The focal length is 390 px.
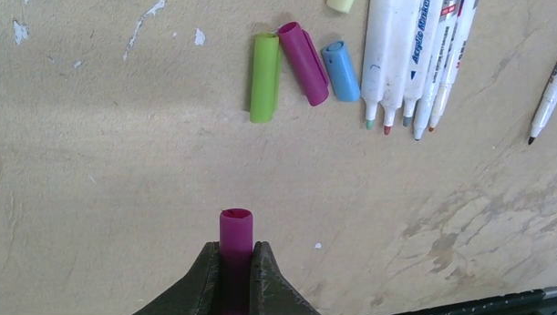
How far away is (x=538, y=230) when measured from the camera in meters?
0.37

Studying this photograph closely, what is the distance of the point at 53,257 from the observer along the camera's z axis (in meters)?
0.21

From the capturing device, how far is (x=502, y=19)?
0.23 metres

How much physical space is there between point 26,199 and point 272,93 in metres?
0.13

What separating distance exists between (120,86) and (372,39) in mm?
124

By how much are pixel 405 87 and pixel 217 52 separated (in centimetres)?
10.7

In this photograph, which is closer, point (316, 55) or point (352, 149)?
point (316, 55)

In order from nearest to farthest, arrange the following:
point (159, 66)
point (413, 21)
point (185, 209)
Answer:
1. point (159, 66)
2. point (413, 21)
3. point (185, 209)

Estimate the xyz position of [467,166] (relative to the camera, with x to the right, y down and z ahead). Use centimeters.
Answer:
(13.6, 0.7, 28.8)

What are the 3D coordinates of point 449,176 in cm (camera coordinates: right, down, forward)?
(12.3, 1.4, 28.7)

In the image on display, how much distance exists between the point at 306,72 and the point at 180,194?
0.10 m

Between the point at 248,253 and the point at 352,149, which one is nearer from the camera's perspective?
the point at 248,253

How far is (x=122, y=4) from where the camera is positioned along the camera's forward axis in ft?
0.53

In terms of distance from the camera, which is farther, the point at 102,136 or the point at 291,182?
the point at 291,182

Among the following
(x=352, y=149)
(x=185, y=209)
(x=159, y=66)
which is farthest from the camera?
(x=352, y=149)

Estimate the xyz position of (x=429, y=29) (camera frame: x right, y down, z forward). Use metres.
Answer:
(0.077, -0.065, 0.206)

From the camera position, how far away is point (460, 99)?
0.830 feet

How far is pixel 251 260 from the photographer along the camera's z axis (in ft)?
0.41

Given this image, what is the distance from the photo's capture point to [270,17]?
0.19m

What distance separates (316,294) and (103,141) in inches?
7.97

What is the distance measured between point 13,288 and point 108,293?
0.170ft

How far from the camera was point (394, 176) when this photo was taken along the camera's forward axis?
26.7 centimetres

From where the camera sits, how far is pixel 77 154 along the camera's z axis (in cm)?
18.5
